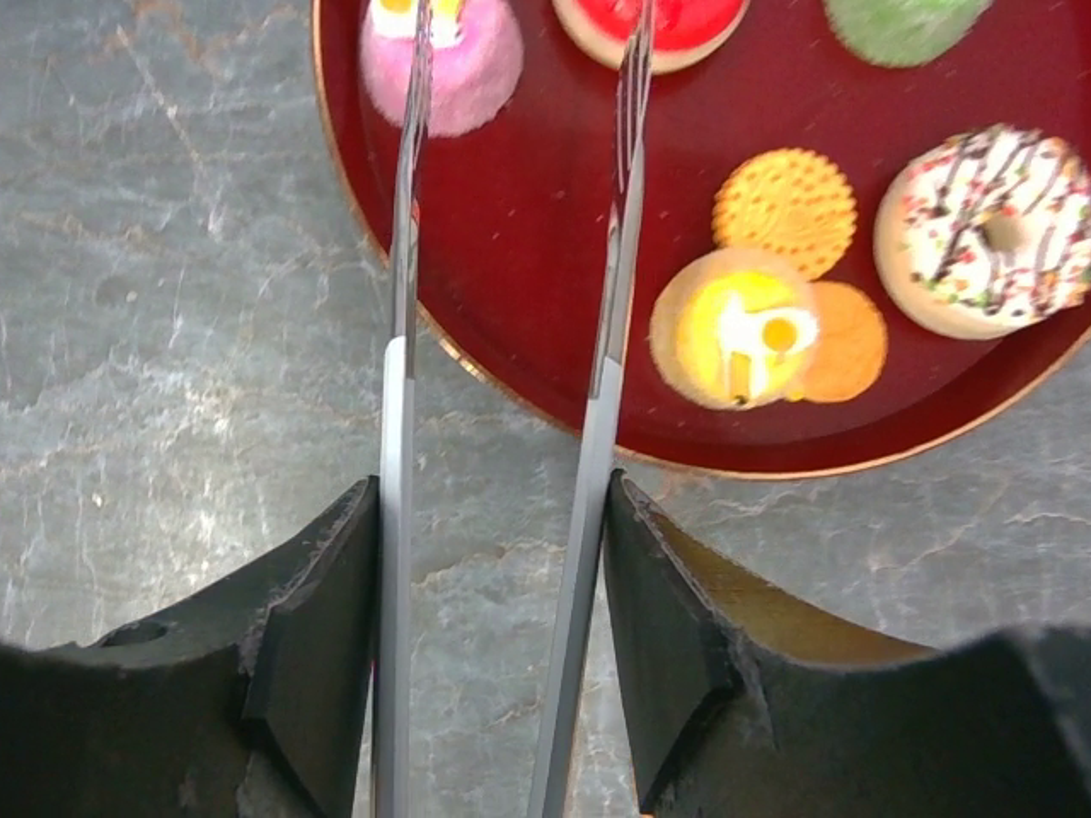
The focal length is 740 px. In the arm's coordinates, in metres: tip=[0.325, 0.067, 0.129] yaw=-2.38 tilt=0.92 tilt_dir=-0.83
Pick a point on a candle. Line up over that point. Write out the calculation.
Candle: pixel (440, 60)
Where the gripper would land: (490, 466)
Error right in the picture ~ -0.016 m
Error up in the picture ~ 0.133 m
Picture right, in the arm's axes = (cos(yaw), sin(yaw)) = (cos(-2.38), sin(-2.38)) = (-0.724, -0.690)
Picture up, in the arm's axes = (-sin(yaw), cos(yaw)) = (0.690, -0.724)
Move = error right * picture right + error up * picture up = -0.016 * (-0.724, -0.690) + 0.133 * (0.690, -0.724) = (0.103, -0.085) m
Target = tip + move = (0.325, 0.067) + (0.103, -0.085) = (0.428, -0.018) m
Distance to move = sqrt(0.103**2 + (-0.085)**2) = 0.134 m
Lined up before moving (within 0.02 m)? 0.134 >= 0.02, so no
